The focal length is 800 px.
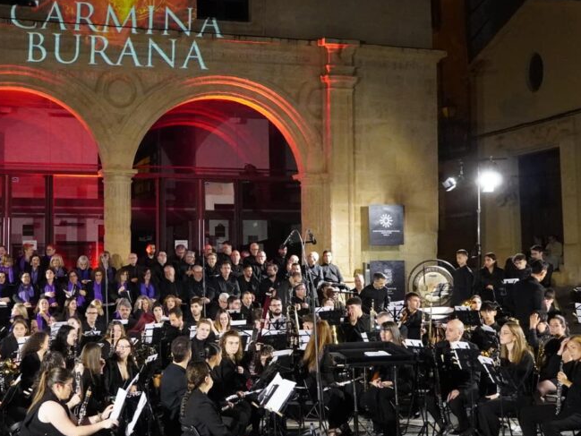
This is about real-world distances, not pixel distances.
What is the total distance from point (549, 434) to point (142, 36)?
444 inches

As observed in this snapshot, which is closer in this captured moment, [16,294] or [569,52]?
[16,294]

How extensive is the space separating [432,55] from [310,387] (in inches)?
429

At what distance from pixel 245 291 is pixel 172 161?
550 cm

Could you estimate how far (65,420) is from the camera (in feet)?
21.2

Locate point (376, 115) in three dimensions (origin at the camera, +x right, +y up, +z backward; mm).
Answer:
(1834, 2206, -17588)

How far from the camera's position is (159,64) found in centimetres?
1613

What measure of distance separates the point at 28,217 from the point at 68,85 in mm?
3682

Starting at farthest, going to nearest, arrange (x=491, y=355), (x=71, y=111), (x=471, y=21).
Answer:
(x=471, y=21) → (x=71, y=111) → (x=491, y=355)

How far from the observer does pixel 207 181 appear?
18560 millimetres

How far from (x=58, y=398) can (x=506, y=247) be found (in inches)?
645

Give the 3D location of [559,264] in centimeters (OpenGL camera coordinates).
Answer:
(620, -108, -1945)

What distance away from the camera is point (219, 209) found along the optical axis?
18.7 m

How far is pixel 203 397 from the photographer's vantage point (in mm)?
7100

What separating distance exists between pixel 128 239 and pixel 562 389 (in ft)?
30.9

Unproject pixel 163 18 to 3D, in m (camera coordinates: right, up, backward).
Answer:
(-2.60, 4.09, -16.24)

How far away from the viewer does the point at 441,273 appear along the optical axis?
1761 centimetres

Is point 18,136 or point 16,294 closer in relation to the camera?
point 16,294

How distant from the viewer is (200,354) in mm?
9185

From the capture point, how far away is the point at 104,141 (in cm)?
1569

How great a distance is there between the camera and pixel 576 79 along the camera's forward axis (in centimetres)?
1925

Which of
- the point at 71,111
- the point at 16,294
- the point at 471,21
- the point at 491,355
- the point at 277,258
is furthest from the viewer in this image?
the point at 471,21

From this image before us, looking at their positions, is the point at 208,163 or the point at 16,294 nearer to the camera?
the point at 16,294
